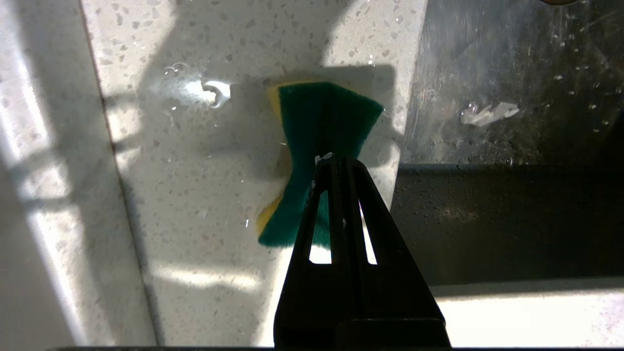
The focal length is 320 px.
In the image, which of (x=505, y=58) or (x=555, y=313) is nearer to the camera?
(x=555, y=313)

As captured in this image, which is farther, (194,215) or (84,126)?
(194,215)

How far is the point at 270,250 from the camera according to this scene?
213 mm

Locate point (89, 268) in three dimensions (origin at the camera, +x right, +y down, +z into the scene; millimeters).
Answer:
(-113, 45, 161)

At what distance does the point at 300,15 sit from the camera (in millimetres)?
164

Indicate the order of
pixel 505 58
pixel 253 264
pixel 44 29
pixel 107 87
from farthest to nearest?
pixel 505 58, pixel 253 264, pixel 107 87, pixel 44 29

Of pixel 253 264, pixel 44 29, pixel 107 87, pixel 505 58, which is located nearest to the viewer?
pixel 44 29

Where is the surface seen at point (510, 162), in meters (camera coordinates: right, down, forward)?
(0.279, -0.026, 0.442)

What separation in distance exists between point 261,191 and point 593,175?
1.637 feet

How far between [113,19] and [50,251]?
111 mm

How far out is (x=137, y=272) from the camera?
0.20 meters

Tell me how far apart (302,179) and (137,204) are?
10.7cm

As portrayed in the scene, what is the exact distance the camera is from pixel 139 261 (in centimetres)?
20.8

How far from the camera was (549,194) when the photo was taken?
39.2 cm

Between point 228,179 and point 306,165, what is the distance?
0.194ft

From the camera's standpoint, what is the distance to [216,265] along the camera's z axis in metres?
0.21

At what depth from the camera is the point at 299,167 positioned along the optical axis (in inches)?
6.41

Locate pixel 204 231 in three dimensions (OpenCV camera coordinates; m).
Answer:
(-0.070, 0.033, 0.205)

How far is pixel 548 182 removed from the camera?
0.42 meters

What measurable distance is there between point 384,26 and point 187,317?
23.1 cm

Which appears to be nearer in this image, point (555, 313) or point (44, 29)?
point (44, 29)

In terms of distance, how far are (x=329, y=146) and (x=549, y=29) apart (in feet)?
1.39

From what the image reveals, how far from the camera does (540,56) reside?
413mm
